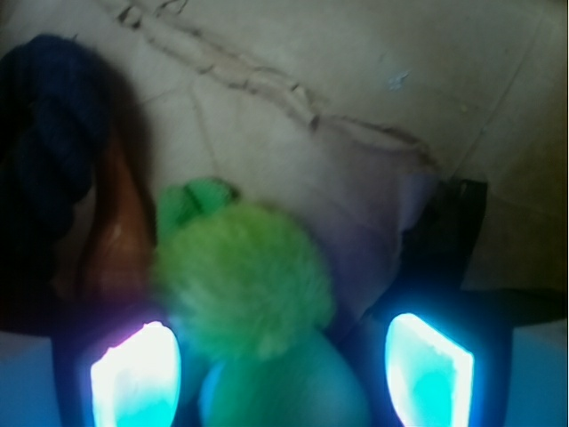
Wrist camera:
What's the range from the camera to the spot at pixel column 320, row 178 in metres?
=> 0.086m.
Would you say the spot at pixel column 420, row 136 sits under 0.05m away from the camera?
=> No.
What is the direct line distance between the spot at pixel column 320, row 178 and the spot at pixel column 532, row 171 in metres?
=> 0.059m.
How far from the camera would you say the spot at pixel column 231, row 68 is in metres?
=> 0.081m.
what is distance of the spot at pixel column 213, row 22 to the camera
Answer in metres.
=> 0.078m.
